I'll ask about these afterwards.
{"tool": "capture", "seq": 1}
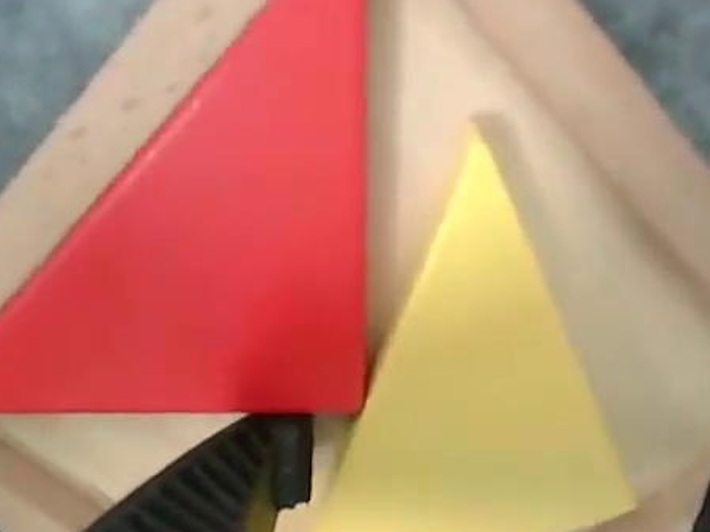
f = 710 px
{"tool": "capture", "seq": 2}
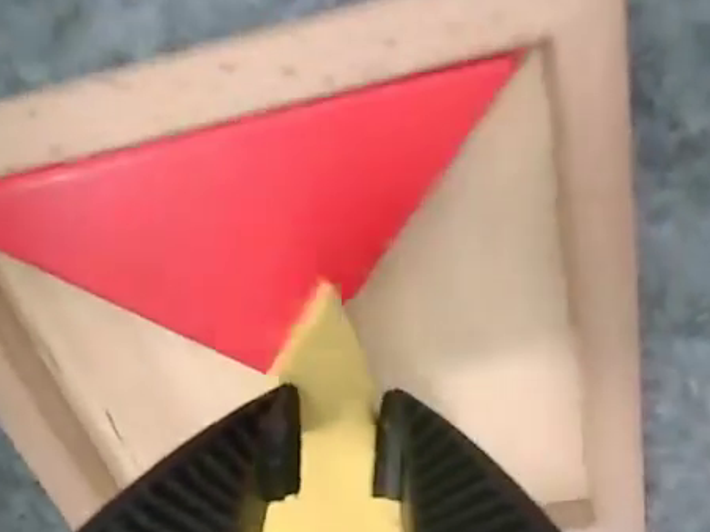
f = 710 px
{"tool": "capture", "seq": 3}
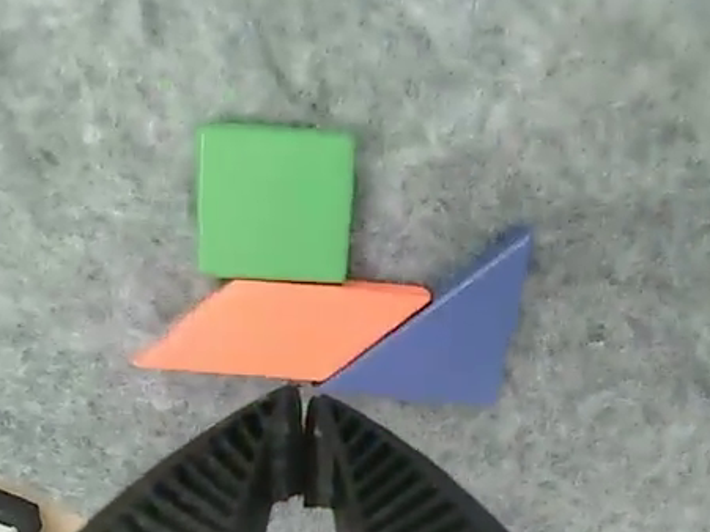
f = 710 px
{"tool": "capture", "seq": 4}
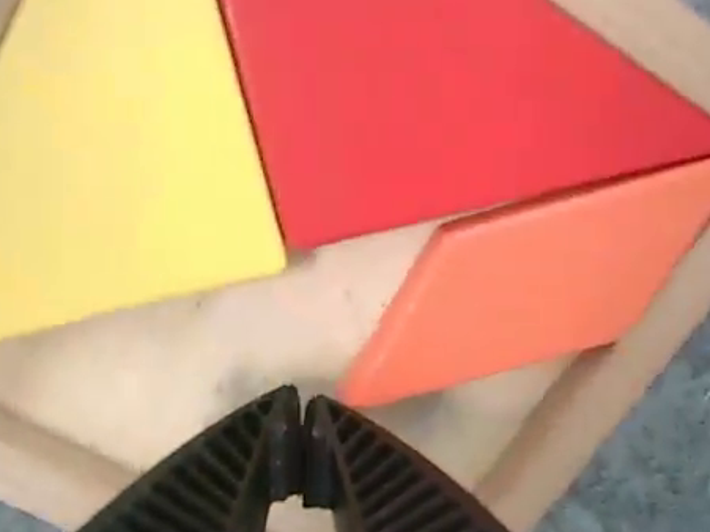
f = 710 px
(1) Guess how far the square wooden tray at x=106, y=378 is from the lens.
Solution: 129 mm from the camera.
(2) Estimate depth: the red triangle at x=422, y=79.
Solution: Close to 114 mm.
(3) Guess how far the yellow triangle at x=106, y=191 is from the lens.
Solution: The camera is 114 mm from the yellow triangle at x=106, y=191.
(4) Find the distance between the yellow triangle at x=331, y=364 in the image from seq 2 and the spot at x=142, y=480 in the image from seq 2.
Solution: 45 mm or so.
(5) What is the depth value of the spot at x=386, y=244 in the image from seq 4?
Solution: It's about 125 mm away.
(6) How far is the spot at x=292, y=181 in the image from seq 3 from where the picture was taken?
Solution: The spot at x=292, y=181 in the image from seq 3 sits about 165 mm away.
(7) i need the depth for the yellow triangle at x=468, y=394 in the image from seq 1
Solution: It's about 123 mm away.
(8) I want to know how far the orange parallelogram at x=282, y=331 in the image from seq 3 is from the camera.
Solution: Around 176 mm.
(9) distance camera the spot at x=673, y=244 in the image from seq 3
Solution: Somewhere near 190 mm.
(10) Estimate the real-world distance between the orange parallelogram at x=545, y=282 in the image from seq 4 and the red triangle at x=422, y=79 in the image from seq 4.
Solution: Best guess: 41 mm.
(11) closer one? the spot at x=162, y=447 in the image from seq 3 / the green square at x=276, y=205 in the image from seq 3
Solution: The green square at x=276, y=205 in the image from seq 3 sits closer.
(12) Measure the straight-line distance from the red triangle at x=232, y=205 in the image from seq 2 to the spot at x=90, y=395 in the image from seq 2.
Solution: That's roughly 59 mm.
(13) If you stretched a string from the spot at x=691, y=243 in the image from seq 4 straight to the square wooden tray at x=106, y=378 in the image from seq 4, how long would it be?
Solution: Somewhere around 106 mm.
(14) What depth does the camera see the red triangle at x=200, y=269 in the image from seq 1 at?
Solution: The red triangle at x=200, y=269 in the image from seq 1 sits about 112 mm away.
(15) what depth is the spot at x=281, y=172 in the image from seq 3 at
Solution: Looks like 164 mm.
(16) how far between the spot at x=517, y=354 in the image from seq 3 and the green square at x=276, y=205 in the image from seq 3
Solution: About 80 mm apart.
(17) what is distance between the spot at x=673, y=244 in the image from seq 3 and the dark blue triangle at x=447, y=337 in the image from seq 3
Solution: roughly 65 mm
